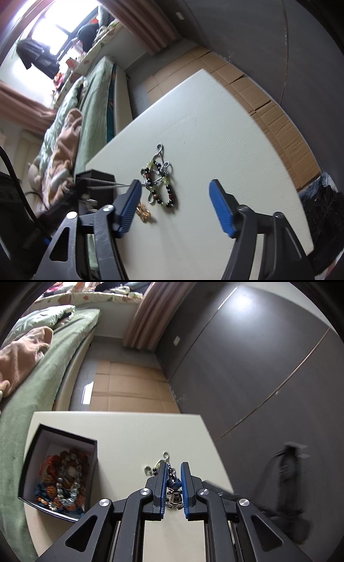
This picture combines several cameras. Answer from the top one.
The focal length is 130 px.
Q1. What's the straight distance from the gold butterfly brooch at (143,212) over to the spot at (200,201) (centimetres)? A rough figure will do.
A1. ~10 centimetres

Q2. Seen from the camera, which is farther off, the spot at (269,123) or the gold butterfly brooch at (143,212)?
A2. the spot at (269,123)

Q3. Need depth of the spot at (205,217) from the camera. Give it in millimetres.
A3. ~152 millimetres

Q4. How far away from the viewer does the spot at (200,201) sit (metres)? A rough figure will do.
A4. ~0.16 metres

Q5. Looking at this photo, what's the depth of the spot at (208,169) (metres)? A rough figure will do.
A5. ~0.17 metres

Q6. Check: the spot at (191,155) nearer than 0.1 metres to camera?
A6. no

